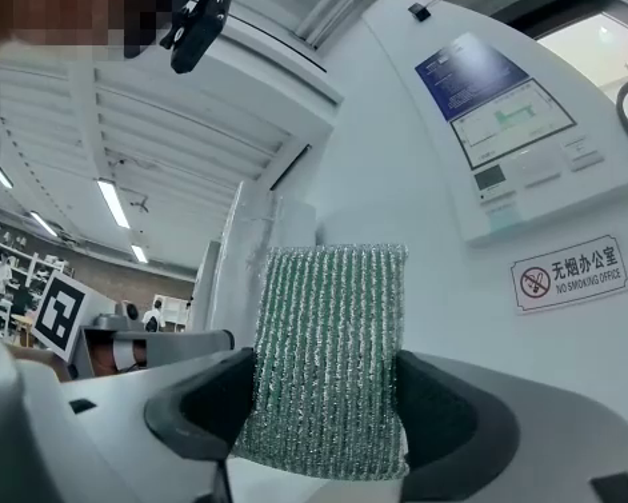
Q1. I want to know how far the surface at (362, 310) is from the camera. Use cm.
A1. 8.8 cm

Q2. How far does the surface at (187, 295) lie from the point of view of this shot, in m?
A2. 4.435 m

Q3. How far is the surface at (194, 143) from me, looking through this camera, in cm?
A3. 156.9 cm

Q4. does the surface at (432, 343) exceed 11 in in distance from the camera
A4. yes

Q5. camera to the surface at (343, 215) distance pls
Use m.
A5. 0.868 m

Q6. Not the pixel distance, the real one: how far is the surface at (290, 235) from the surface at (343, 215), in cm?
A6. 25.2 cm

